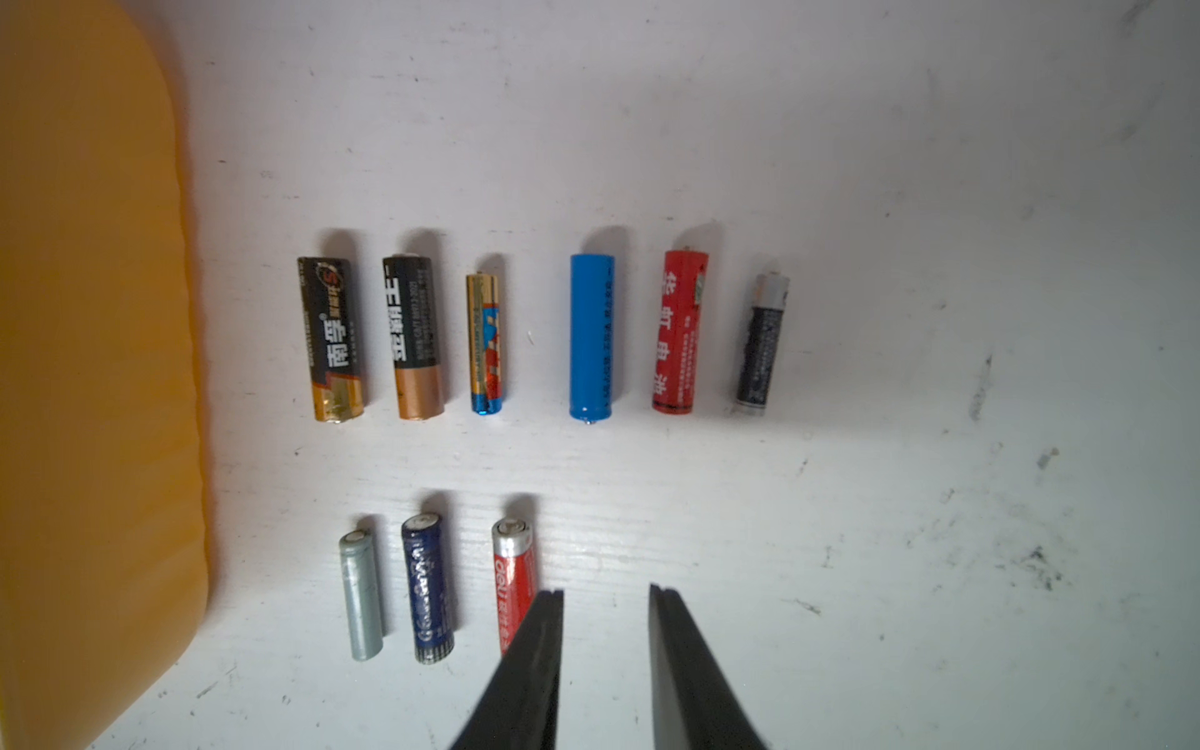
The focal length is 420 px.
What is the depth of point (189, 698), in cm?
16.5
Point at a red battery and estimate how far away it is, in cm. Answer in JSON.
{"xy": [685, 267], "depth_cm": 12.4}
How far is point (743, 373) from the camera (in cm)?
13.5
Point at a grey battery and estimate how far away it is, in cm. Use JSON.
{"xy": [360, 579], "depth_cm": 14.6}
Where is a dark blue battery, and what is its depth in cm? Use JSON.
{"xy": [589, 267], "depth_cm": 12.5}
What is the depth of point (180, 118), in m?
0.13
